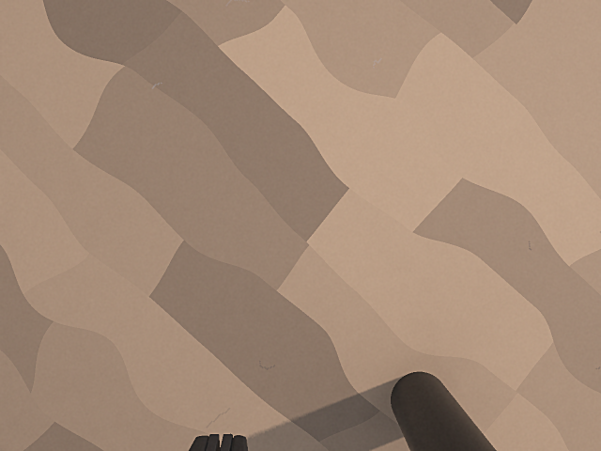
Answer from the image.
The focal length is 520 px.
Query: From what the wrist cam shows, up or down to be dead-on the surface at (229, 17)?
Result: Up from the camera's view.
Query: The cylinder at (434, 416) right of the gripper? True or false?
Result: True.
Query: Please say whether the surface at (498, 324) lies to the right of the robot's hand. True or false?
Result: True.
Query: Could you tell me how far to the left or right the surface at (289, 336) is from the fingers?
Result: It comes to 1.5 centimeters to the right.
